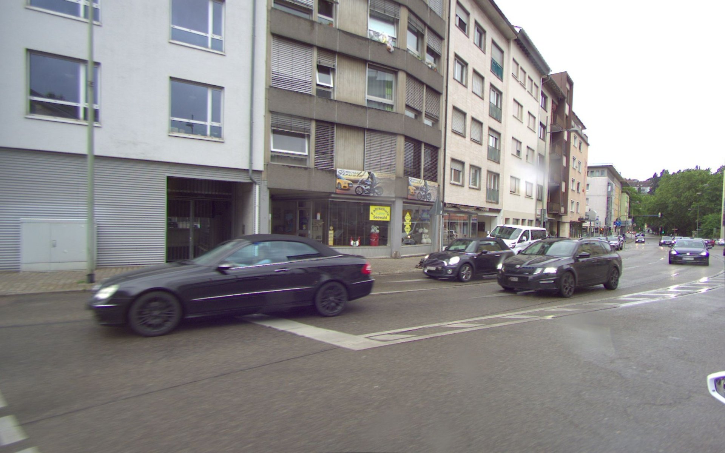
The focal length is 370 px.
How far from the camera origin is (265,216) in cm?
1443

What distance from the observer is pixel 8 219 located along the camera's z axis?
424 inches

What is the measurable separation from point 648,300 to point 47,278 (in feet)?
48.2

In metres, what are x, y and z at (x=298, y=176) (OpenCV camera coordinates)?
(-2.68, -2.04, 14.95)

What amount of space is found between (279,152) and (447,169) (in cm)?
1056

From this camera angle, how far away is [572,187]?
5119 cm

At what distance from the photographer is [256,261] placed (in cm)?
596

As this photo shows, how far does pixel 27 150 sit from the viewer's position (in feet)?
35.8

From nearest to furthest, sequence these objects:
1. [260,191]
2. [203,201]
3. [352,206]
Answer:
[260,191], [203,201], [352,206]

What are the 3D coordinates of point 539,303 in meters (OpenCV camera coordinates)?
(3.76, 1.54, 8.03)

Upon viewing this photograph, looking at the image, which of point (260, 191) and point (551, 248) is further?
point (260, 191)

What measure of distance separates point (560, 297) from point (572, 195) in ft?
162

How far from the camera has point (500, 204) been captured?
28.6m

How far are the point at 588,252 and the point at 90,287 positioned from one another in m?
12.5

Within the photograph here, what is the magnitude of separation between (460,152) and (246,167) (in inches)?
543

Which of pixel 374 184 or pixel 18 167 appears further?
pixel 374 184

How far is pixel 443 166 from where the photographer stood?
68.9 feet

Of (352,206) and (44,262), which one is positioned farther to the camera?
(352,206)

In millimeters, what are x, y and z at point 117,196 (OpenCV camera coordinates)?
(-8055, -1020, 12075)

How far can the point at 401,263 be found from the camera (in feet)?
50.9

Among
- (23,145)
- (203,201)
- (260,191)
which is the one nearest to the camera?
(23,145)

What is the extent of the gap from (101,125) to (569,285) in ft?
47.0

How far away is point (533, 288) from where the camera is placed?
32.4ft
